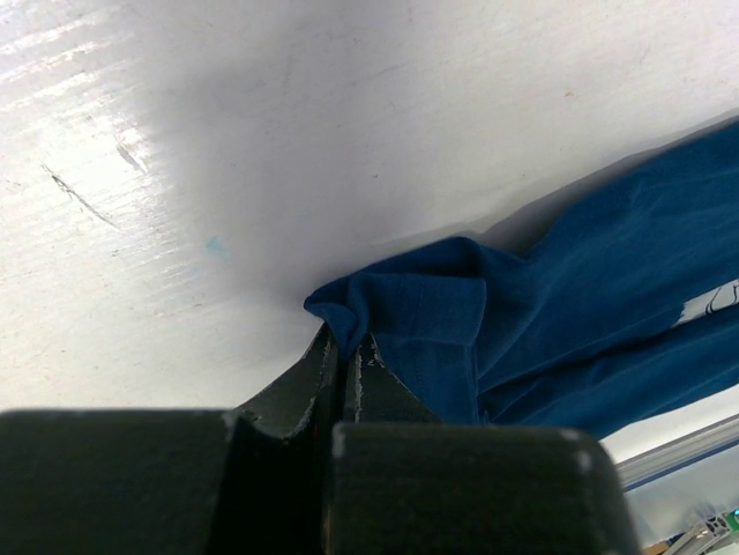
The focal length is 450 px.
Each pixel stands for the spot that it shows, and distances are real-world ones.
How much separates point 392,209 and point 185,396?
0.331 ft

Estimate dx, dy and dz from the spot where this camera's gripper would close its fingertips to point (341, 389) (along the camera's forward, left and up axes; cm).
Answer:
(-5.6, 0.0, -0.5)

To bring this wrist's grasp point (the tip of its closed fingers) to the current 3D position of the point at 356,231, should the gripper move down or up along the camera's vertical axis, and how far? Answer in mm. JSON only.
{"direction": "up", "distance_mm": 32}

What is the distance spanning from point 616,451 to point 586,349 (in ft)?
0.662

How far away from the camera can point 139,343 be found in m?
0.139

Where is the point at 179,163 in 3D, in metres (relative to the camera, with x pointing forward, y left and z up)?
(0.105, 0.044, 0.027)

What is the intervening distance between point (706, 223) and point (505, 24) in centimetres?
12.5

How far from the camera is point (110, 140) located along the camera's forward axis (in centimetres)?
9.7

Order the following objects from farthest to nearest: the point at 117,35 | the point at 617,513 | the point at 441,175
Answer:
the point at 441,175
the point at 117,35
the point at 617,513

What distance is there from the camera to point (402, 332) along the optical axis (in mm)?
152

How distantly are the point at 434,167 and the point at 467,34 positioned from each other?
0.034 meters

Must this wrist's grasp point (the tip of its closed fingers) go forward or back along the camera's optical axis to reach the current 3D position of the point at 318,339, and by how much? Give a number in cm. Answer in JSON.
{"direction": "back", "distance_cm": 2.1}

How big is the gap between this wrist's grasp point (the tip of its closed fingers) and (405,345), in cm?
2.2

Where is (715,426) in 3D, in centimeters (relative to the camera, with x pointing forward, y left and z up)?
(38.4, -29.9, -12.5)

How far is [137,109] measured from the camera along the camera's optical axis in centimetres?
9.4

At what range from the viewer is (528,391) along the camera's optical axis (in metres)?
0.214

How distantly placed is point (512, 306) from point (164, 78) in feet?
0.417

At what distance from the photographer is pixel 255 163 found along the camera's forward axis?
11.0 cm

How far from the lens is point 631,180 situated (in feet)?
0.469

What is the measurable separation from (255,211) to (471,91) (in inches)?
2.48

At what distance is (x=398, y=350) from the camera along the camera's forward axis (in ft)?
0.524

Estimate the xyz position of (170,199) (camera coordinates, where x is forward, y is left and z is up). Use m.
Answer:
(0.110, 0.048, 0.020)

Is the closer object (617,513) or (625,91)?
(617,513)

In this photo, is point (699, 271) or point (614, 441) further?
point (614, 441)

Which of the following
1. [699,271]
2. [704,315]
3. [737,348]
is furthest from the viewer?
[737,348]

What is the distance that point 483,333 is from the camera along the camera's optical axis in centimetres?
16.9

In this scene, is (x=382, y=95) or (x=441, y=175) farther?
(x=441, y=175)
